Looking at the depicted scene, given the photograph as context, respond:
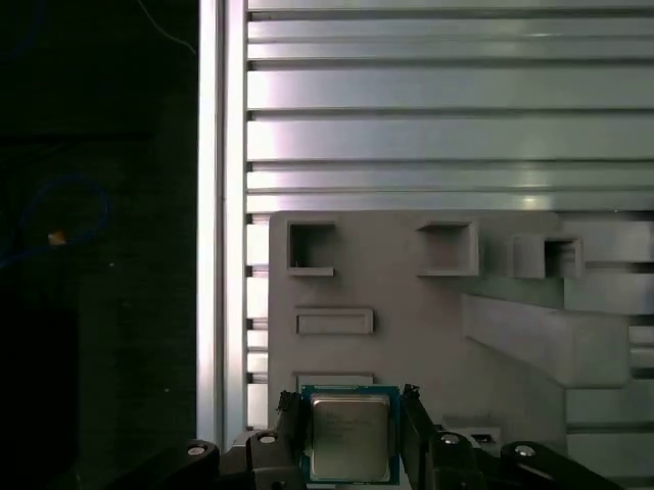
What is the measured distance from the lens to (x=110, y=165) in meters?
1.167

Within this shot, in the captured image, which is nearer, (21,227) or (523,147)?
(523,147)

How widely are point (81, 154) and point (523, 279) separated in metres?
1.262

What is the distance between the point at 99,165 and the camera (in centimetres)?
116.7

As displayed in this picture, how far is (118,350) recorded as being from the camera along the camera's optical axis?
1137 millimetres

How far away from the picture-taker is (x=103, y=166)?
1167 mm

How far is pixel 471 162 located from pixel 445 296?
10.5 centimetres

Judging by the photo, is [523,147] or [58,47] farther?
[58,47]

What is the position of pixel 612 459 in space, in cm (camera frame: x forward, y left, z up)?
(29.8, -21.2, -15.6)

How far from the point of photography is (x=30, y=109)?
1178mm

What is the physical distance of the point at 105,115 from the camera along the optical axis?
1.174 m

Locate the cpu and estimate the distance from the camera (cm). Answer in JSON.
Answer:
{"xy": [348, 440], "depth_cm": 14.4}

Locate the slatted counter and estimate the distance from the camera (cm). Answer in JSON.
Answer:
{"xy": [450, 133], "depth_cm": 31.1}

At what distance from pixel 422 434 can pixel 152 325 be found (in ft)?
3.812

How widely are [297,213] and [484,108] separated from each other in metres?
0.167

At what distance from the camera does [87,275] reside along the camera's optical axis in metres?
1.151

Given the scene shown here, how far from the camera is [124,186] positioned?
1.164 m

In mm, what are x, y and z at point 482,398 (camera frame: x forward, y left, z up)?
(295, -114, -109)

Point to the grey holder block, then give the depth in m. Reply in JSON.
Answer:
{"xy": [409, 305], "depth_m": 0.298}

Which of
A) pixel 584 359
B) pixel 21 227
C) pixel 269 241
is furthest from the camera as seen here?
pixel 21 227
